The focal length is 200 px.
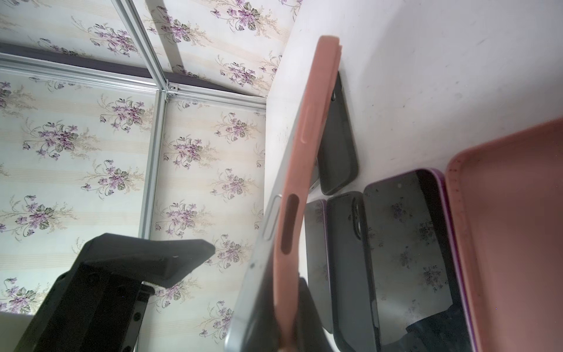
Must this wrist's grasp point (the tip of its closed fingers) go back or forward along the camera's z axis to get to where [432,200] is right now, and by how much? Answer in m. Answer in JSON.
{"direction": "forward", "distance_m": 0.026}

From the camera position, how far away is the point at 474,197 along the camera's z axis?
105 mm

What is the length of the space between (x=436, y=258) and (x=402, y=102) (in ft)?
0.35

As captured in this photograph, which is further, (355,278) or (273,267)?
(355,278)

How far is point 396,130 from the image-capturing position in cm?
16.1

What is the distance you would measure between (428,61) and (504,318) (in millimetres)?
145

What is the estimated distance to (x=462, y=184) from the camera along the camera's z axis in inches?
4.36

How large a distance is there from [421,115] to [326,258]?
0.576 feet

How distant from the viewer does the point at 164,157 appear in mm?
719

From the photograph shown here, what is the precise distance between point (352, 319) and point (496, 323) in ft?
0.41

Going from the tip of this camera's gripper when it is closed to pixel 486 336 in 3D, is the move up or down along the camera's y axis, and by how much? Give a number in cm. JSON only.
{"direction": "down", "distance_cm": 2.3}

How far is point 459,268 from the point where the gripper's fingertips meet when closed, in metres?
0.10

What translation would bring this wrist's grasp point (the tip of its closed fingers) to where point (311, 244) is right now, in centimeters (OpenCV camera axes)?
(4.0, 4.3, 19.2)

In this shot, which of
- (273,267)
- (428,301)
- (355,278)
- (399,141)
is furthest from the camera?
(355,278)

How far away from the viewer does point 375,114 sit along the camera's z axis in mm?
186

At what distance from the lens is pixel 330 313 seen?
0.23m

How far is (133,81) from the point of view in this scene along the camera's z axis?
69.2cm

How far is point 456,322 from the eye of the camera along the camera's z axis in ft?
0.35

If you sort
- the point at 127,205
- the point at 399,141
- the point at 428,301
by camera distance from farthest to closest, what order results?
the point at 127,205, the point at 399,141, the point at 428,301

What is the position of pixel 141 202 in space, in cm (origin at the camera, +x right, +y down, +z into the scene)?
(-49.0, 8.9, 67.8)

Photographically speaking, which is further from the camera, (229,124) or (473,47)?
(229,124)

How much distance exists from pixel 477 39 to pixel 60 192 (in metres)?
0.96

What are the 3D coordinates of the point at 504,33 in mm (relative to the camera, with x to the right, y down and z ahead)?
(112, -67, 99)

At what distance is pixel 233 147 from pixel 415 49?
71.4 cm

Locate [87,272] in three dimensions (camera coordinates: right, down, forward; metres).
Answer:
(-0.129, 0.060, 0.129)

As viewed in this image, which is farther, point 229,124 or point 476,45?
point 229,124

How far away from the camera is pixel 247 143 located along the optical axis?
2.669 feet
